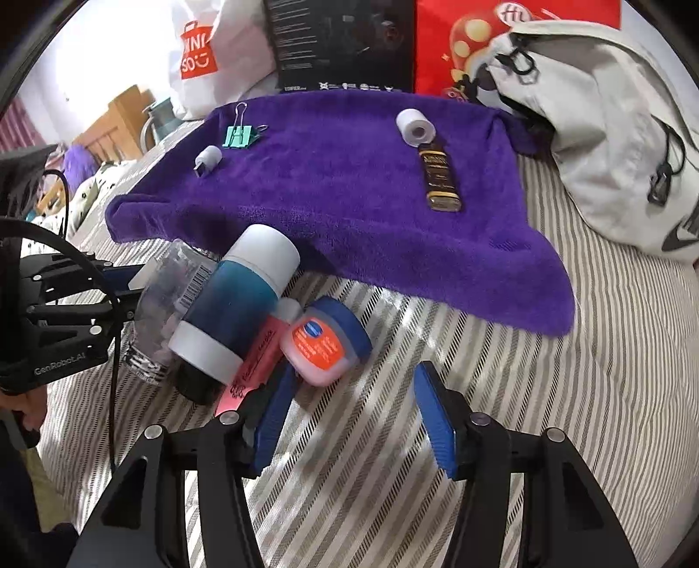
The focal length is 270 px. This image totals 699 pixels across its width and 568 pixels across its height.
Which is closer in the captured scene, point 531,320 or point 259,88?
point 531,320

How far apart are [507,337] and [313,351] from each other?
99 millimetres

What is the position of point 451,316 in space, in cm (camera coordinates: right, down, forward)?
(5.0, 1.0, 13.4)

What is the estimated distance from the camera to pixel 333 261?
0.142m

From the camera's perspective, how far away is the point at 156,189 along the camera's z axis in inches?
7.97

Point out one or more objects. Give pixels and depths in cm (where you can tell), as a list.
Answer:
- grey sling bag [612,127]
- small blue-lidded jar [326,339]: 11.6 cm

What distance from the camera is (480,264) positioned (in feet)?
0.361

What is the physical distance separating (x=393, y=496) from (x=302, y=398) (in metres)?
0.064

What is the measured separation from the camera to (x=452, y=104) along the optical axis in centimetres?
20.3

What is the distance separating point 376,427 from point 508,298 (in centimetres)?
8.8

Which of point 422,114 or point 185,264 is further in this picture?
point 422,114

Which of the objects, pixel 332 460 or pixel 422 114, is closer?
pixel 332 460

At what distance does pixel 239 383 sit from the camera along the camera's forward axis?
11.5cm

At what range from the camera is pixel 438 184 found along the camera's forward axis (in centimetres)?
16.8

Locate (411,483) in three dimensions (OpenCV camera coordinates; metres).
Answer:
(0.025, 0.083, 0.097)

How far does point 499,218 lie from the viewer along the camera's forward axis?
0.461 ft

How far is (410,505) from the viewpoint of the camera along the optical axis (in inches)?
3.61

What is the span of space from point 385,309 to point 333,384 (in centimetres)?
4.7
